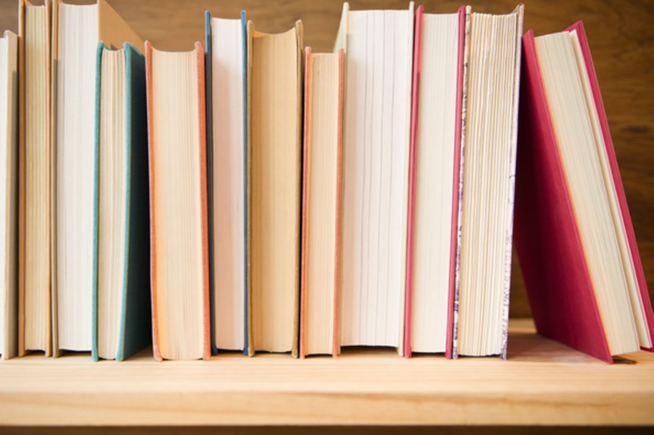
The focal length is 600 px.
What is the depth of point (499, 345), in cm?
37.1
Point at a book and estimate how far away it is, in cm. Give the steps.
Position in the image: (486, 182)
Edge pixels: (478, 354), (493, 15)
Span in pixels = √((493 - 478)² + (354 - 15)²) = 339 px
Real span ≈ 21.0 cm
Distance = focal length · real span / span in pixels = 600 · 21.0 / 339 = 37.2 cm
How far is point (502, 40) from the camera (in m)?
0.367
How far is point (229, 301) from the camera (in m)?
0.371
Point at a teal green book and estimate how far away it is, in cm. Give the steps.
Position in the image: (123, 211)
Edge pixels: (120, 360), (125, 44)
Span in pixels = √((125 - 120)² + (360 - 44)²) = 316 px
Real span ≈ 19.2 cm
Distance = focal length · real span / span in pixels = 600 · 19.2 / 316 = 36.5 cm
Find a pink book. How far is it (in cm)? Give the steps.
Position in the image: (412, 177)
Edge pixels: (409, 355), (459, 8)
Span in pixels = √((459 - 409)² + (355 - 8)²) = 351 px
Real span ≈ 21.6 cm
Distance = focal length · real span / span in pixels = 600 · 21.6 / 351 = 36.9 cm
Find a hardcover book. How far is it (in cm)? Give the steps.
Position in the image: (228, 178)
Edge pixels: (226, 19), (228, 348)
Span in pixels = √((228 - 226)² + (348 - 19)²) = 329 px
Real span ≈ 20.4 cm
Distance = focal length · real span / span in pixels = 600 · 20.4 / 329 = 37.2 cm
